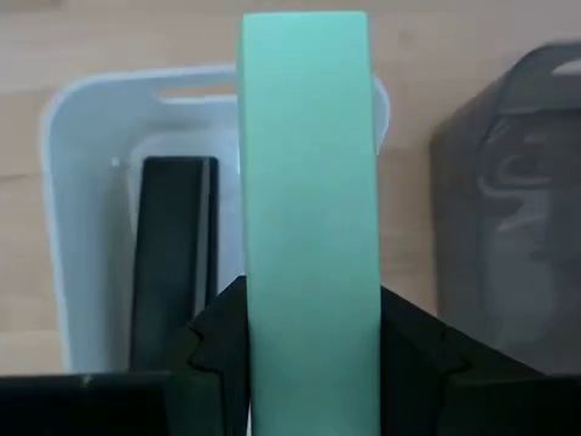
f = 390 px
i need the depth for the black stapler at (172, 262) 17.8 centimetres
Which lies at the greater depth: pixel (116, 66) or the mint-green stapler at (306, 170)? pixel (116, 66)
